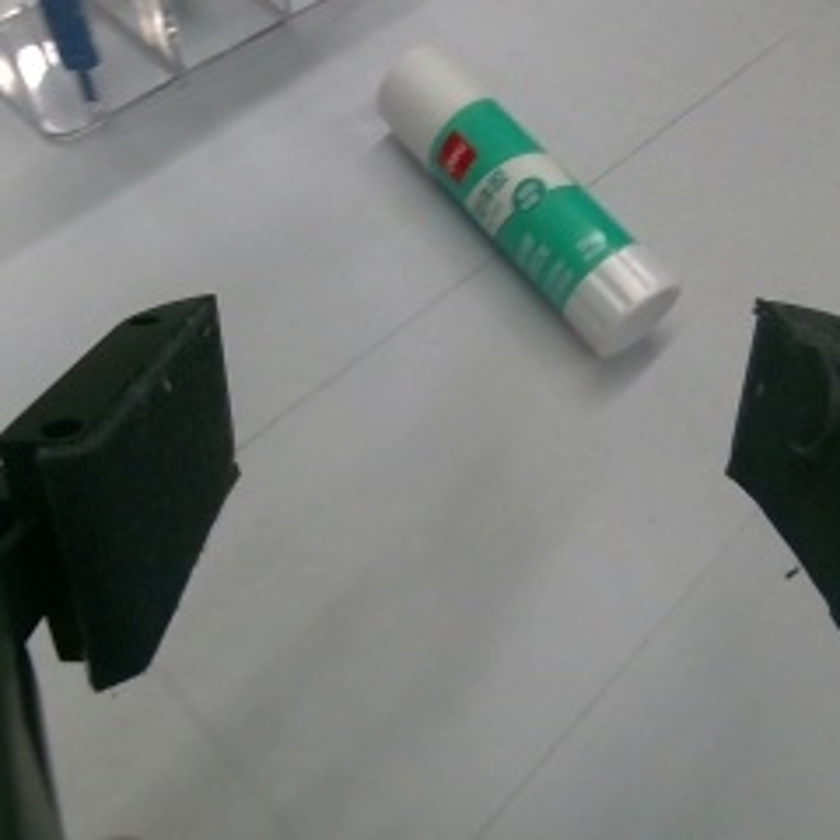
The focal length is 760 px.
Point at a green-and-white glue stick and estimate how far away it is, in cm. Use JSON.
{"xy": [596, 274], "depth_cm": 17.6}
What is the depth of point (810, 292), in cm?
20.9
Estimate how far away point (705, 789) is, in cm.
14.8
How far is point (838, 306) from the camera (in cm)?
20.8
